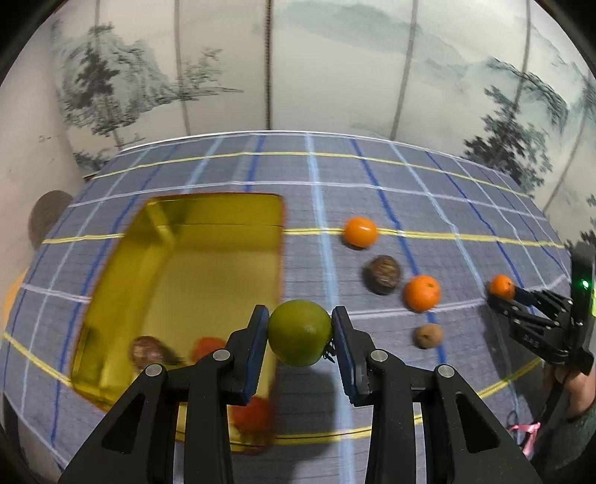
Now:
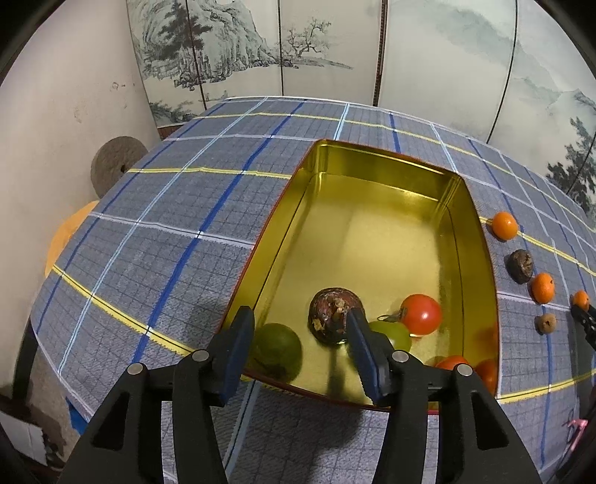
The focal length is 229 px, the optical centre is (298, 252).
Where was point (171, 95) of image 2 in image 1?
[91, 143]
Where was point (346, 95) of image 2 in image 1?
[239, 119]
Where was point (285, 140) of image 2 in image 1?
[149, 194]
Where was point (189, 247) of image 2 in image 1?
[75, 309]
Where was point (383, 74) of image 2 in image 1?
[272, 91]
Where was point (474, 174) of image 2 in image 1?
[341, 178]
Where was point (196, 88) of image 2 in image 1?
[111, 133]
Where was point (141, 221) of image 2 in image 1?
[50, 290]
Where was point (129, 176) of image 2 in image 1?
[43, 247]
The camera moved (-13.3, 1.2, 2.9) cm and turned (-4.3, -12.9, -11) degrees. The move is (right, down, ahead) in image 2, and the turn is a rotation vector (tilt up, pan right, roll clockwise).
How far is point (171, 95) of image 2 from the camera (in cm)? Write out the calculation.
In image 1: (91, 143)
Lens distortion: too large to triangulate
Depth by eye ~ 101.2 cm
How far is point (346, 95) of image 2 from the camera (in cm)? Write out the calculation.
In image 1: (239, 119)
Lens distortion: too large to triangulate
Depth by eye ~ 74.2 cm
